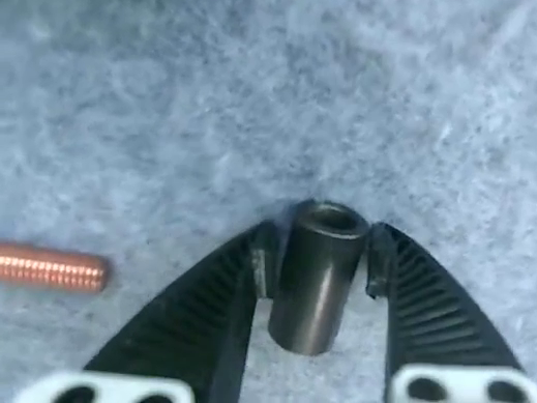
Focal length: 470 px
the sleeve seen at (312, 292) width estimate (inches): 0.7
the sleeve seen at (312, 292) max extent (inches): 1.5
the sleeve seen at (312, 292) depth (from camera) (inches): 4.4
